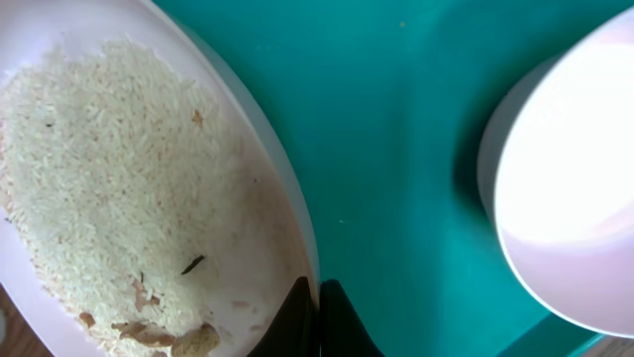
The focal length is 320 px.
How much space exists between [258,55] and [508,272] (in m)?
0.168

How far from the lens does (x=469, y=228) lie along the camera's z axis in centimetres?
16.4

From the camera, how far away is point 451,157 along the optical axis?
154 millimetres

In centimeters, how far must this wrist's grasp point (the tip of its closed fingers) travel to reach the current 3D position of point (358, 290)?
9.1

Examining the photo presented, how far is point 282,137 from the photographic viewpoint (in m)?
0.158

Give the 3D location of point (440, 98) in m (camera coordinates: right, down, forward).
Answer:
(0.056, -0.037, 0.147)

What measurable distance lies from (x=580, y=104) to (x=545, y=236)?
65 mm

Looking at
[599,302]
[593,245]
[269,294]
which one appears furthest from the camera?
[593,245]

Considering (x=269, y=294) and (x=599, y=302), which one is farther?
(x=599, y=302)

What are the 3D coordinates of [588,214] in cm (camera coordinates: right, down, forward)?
(13.2, 1.7, 15.5)

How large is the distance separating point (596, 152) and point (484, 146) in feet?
0.179

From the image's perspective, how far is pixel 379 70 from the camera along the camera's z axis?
14.6 centimetres

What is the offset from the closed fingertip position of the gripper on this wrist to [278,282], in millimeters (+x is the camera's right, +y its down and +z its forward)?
(-11, -3, 3)

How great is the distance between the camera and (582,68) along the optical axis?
13.7 cm

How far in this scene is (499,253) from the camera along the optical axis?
0.545 feet

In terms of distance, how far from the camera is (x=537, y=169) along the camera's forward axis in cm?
15.2

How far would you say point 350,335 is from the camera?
0.201 ft

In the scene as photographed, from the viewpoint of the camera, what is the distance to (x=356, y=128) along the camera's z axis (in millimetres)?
154

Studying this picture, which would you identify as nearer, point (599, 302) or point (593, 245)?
point (599, 302)

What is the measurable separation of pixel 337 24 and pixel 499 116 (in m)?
0.081

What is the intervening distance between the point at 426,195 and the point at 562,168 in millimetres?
64

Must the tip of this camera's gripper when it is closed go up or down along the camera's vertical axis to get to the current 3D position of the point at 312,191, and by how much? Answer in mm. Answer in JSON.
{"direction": "up", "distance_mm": 28}

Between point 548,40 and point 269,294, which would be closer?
point 269,294

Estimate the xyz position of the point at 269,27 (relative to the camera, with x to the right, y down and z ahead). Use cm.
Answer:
(-2.2, -6.9, 14.5)

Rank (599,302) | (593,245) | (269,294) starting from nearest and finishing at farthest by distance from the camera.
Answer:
1. (269,294)
2. (599,302)
3. (593,245)

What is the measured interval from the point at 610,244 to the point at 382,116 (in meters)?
0.125

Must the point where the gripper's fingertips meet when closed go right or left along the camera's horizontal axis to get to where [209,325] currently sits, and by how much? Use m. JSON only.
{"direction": "left", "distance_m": 0.035}
